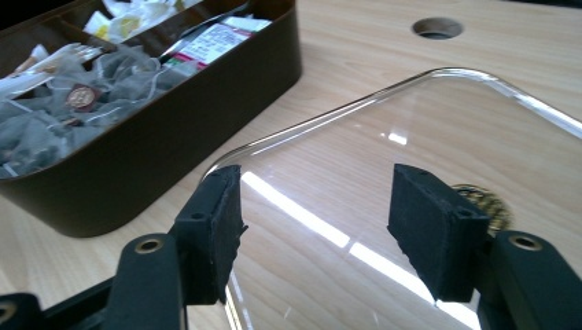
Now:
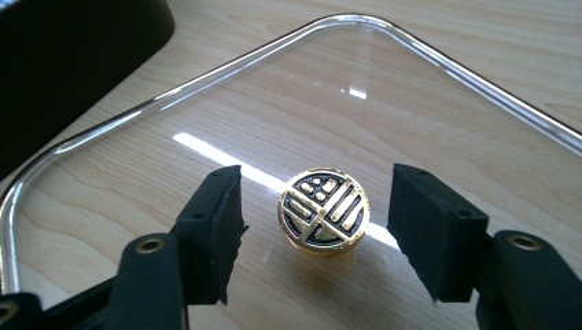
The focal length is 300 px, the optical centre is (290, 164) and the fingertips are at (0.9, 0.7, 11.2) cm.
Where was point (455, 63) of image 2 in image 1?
[560, 114]
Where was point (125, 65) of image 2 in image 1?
[268, 96]
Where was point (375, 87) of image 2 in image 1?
[486, 128]
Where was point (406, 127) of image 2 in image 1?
[519, 162]
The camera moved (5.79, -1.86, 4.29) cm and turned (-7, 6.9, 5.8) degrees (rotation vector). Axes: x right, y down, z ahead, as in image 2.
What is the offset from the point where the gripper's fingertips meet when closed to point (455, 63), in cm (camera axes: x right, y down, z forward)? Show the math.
In image 1: (560, 114)
Lens distortion: small
With the camera's turn undone = (560, 114) rotated by (7, -6.9, -5.8) degrees = (500, 58)
Shift in x = 500 − 455 = 45 px
Pixels from centre = 500 − 290 = 210 px
Depth = (focal length × move right − pixels from centre × move ahead) / shift = (300 × 5.79 − 210 × 4.29) / 45 = (1737 − 900.9) / 45 = 836.1 / 45 = 18.6 cm
Right of the camera = (x − centre x) × depth / focal length = (455 − 290) × 18.6 / 300 = 10.2 cm
Down from the camera = (y − centre y) × depth / focal length = (63 − 164) × 18.6 / 300 = -6.3 cm
Offset = (right, down, depth) − fingertips = (10.2, -6.3, 18.6) − (0.9, 0.7, 11.2) = (9.3, -7.0, 7.4) cm
Is that point where the fingertips would close? no
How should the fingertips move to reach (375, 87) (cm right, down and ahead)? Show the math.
In image 1: (486, 128)
Lens distortion: small
With the camera's turn undone = (486, 128) rotated by (7, -6.9, -5.8) degrees = (436, 77)
Shift in x = 436 − 375 = 61 px
Pixels from centre = 436 − 290 = 146 px
Depth = (focal length × move right − pixels from centre × move ahead) / shift = (300 × 5.79 − 146 × 4.29) / 61 = (1737 − 626.34) / 61 = 1110.66 / 61 = 18.2 cm
Right of the camera = (x − centre x) × depth / focal length = (375 − 290) × 18.2 / 300 = 5.2 cm
Down from the camera = (y − centre y) × depth / focal length = (87 − 164) × 18.2 / 300 = -4.7 cm
Offset = (right, down, depth) − fingertips = (5.2, -4.7, 18.2) − (0.9, 0.7, 11.2) = (4.3, -5.4, 7.0) cm
Is that point where the fingertips would close? no
